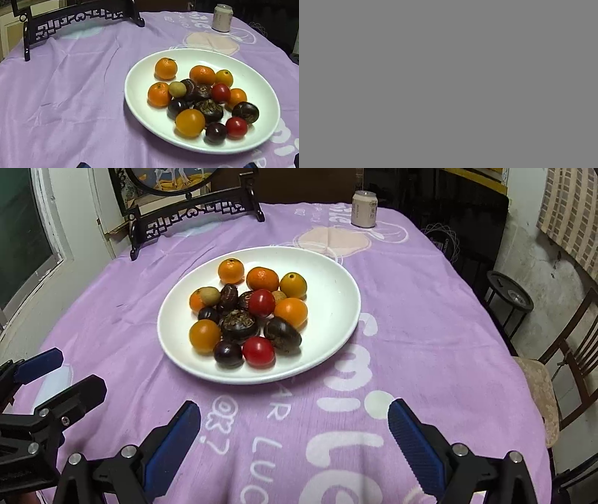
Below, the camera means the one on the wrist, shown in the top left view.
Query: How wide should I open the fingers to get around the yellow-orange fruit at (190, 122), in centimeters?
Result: 3.8
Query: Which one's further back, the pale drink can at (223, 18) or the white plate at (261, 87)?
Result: pale drink can
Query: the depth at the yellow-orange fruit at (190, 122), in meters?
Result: 0.239
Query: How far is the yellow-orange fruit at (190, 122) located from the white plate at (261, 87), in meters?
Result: 0.181
